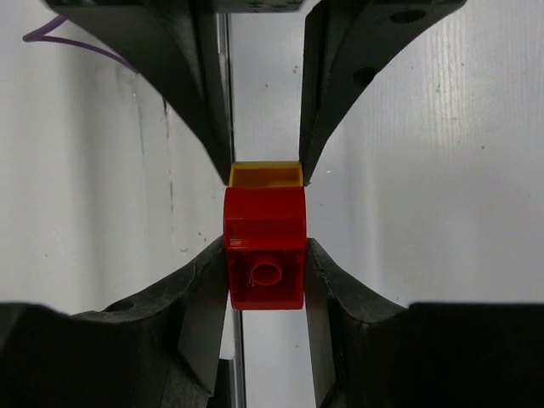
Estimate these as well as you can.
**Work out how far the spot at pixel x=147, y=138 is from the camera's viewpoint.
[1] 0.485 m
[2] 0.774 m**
[1] 0.485 m

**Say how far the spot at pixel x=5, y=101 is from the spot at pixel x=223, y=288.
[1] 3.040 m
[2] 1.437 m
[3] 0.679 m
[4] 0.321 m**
[3] 0.679 m

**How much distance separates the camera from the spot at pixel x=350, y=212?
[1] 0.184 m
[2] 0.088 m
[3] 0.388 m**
[3] 0.388 m

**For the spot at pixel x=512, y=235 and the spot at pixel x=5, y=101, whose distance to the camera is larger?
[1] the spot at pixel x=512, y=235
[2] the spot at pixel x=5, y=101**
[2] the spot at pixel x=5, y=101

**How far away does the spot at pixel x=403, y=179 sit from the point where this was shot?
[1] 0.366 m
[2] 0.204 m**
[1] 0.366 m

